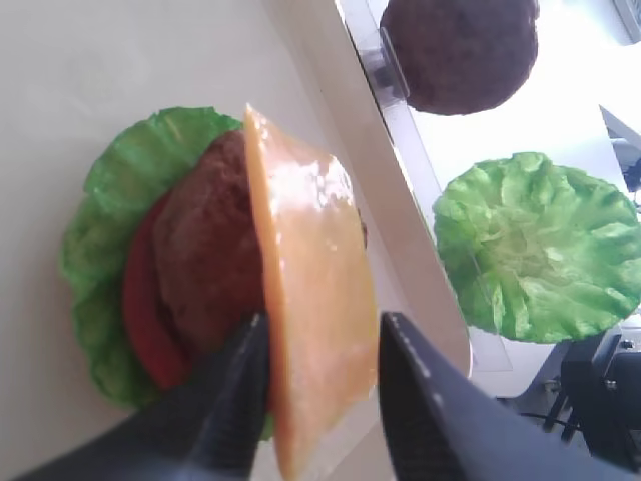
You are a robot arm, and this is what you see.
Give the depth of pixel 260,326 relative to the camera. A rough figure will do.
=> approx. 11 centimeters
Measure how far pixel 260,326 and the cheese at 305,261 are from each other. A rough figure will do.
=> approx. 2 centimeters
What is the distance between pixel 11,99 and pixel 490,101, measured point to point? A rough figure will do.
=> approx. 22 centimeters
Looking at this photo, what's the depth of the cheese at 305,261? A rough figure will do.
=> approx. 12 centimeters
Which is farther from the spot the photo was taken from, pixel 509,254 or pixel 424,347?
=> pixel 509,254
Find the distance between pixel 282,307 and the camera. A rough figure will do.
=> approx. 11 centimeters
